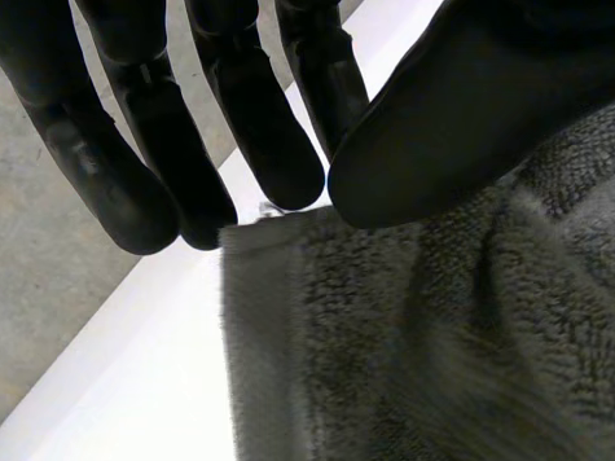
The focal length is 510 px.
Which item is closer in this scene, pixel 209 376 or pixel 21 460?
pixel 209 376

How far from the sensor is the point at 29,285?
1.749 feet

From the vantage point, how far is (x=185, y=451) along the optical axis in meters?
0.28

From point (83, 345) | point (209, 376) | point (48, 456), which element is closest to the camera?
point (209, 376)

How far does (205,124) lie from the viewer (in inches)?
22.57

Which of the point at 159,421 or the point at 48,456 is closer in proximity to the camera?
the point at 159,421

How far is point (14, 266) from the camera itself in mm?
523

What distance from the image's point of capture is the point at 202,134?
1.887ft

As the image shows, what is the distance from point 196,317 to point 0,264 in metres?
0.27

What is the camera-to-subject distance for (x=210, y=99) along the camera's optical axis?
0.57 m

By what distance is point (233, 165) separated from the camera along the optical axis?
0.56 metres

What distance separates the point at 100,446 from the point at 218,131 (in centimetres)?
35.5

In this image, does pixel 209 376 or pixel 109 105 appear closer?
pixel 209 376

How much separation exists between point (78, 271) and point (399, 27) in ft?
1.37

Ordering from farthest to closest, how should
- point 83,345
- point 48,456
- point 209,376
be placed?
point 83,345 > point 48,456 > point 209,376

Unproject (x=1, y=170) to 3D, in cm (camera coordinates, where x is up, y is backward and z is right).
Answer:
(6.1, -50.0, -30.8)

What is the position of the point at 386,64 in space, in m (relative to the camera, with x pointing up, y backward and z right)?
(0.145, -0.452, 0.068)

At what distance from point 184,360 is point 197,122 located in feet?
1.00

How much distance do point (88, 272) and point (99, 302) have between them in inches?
1.44

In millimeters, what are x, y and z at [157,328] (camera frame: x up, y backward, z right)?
(-83, -421, -127)

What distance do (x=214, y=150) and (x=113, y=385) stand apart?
0.29 meters

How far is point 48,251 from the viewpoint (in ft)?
1.75

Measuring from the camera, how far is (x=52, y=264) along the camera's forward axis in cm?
53.8
